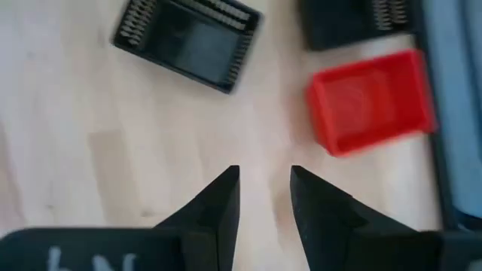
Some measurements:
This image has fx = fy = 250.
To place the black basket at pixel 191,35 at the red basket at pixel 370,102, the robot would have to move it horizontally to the right in the image.
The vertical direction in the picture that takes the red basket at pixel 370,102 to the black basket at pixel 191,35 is up.
